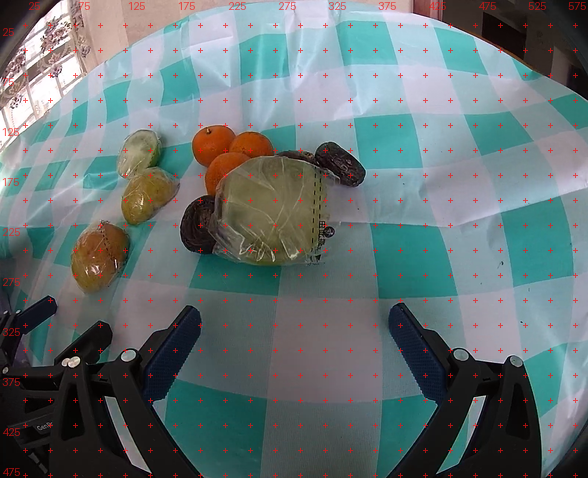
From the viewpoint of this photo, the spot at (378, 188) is 17.1 cm away.
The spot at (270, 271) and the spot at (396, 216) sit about 9.9 cm from each other.
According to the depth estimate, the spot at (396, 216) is 15.5 cm from the camera.
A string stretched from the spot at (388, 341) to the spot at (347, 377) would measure 2.9 cm.
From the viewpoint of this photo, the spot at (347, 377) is 9.8 cm away.
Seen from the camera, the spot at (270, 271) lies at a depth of 13.6 cm.
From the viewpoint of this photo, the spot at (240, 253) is 11.9 cm away.
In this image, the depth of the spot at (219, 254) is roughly 12.5 cm.
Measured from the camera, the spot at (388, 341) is 10.6 cm away.
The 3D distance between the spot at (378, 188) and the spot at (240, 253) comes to 12.0 cm.
